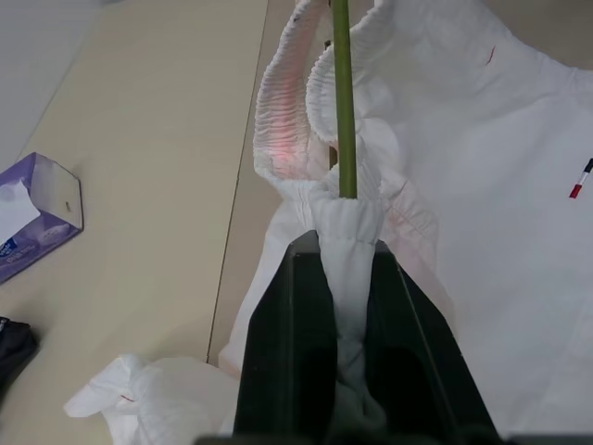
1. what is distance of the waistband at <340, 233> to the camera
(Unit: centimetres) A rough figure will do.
7 centimetres
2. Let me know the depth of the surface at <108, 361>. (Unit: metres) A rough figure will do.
0.29 metres
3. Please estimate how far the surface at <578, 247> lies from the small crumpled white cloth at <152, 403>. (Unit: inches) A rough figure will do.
10 inches
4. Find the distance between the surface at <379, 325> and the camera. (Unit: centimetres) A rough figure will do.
6 centimetres
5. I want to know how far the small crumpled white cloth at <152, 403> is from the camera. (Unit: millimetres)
210 millimetres
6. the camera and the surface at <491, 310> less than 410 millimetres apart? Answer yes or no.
Yes
